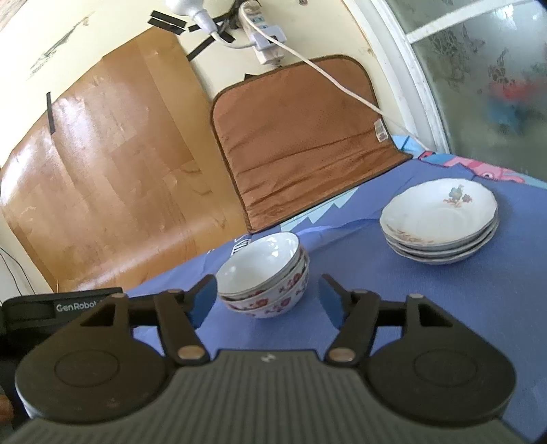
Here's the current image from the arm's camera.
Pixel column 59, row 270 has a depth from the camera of 58.8 centimeters.
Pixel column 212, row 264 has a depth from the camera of 44.3 centimeters.
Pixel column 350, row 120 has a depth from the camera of 51.2 centimeters.
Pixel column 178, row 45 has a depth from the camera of 45.1 centimeters.
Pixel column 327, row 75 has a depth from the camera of 39.5 centimeters.
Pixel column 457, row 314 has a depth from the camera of 13.0 centimeters.
